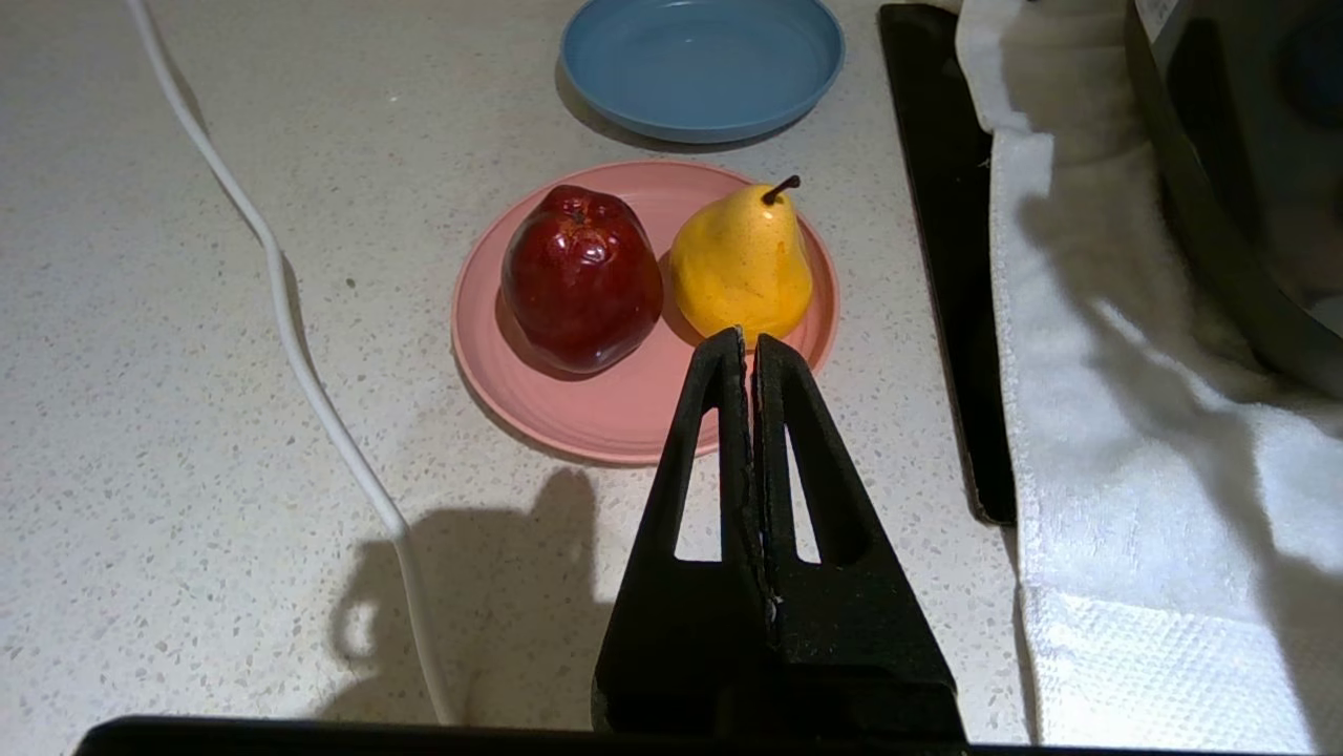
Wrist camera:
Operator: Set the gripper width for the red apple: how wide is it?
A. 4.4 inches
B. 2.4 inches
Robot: B. 2.4 inches
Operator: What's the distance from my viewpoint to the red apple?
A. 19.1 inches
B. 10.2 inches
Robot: B. 10.2 inches
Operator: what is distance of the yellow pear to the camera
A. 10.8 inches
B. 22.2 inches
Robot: A. 10.8 inches
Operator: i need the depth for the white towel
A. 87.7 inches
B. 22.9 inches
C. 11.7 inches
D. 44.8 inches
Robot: C. 11.7 inches
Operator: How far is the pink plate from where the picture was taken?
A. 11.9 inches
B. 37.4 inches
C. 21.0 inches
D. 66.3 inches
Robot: A. 11.9 inches
